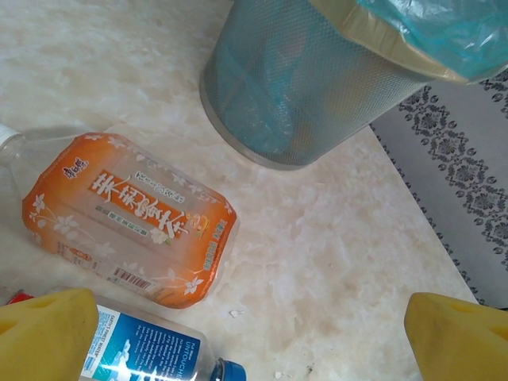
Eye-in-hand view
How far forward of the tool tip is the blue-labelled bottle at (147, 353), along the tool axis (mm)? 69
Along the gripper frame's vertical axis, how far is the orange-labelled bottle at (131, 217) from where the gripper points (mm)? 42 down
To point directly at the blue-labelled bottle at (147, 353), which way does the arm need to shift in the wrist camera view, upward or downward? down
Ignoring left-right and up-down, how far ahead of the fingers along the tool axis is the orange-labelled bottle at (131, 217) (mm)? 122
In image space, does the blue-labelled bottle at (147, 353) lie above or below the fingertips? below
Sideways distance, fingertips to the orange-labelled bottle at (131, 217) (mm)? 85 left
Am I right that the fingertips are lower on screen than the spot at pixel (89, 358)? no
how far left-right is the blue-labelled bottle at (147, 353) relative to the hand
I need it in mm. 69 left
